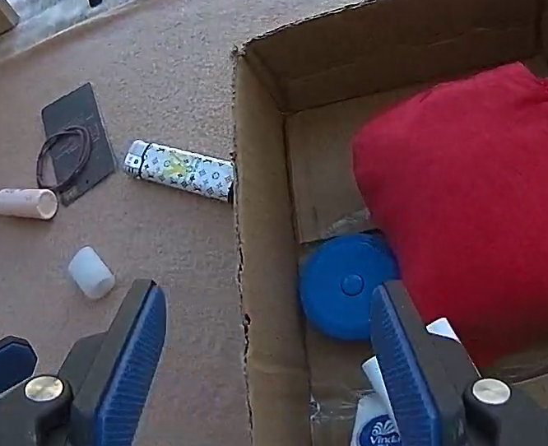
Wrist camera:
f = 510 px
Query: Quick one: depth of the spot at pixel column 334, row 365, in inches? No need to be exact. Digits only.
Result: 9
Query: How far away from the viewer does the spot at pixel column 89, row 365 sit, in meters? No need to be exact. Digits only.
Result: 0.09
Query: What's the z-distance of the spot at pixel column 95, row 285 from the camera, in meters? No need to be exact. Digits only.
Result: 0.28
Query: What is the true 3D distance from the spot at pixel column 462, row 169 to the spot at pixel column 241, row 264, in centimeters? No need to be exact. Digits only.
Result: 9
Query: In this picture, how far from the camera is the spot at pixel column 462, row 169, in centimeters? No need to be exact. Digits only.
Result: 19
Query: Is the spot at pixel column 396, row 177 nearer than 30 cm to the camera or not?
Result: Yes
